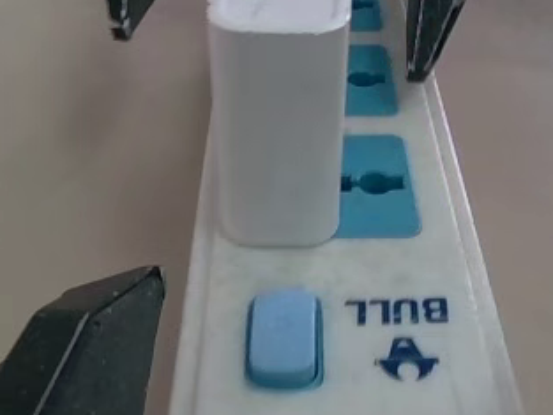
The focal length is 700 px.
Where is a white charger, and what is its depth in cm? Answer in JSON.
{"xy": [280, 94], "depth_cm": 11.1}
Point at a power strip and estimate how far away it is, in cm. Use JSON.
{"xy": [359, 347], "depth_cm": 11.5}
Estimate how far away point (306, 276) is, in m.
0.127
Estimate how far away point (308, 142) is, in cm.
11.8
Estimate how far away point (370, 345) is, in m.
0.116
